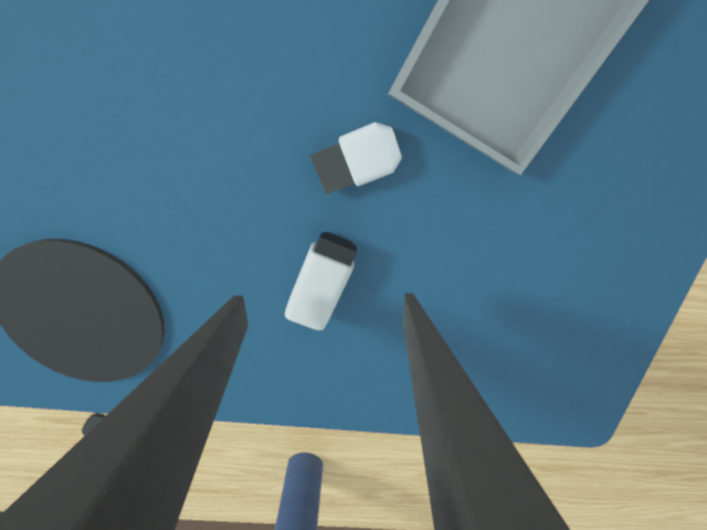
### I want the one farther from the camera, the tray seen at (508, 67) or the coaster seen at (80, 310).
coaster

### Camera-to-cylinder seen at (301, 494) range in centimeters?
23.8

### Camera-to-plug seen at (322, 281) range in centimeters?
18.9

